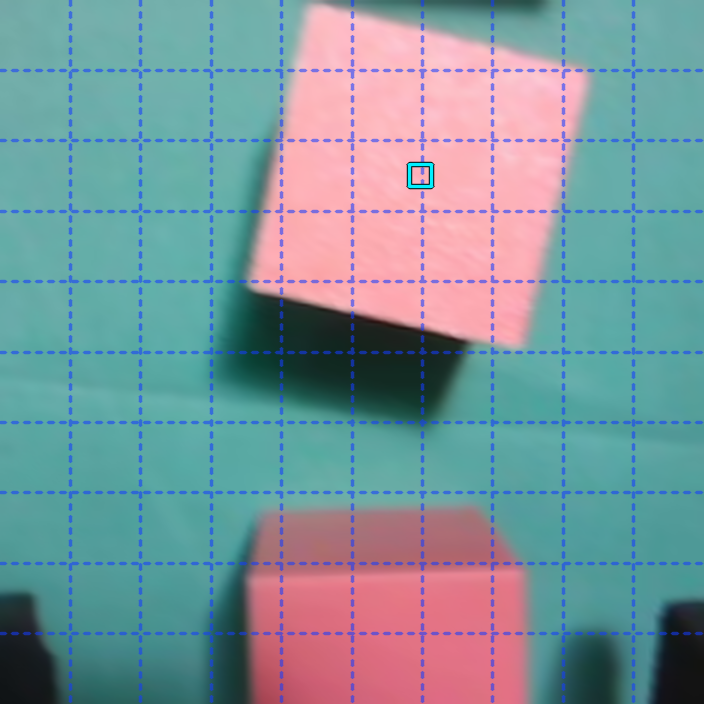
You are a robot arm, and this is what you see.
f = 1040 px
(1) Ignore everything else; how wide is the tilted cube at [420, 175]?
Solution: 3.0 cm
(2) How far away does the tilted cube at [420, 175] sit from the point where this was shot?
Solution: 11.1 cm
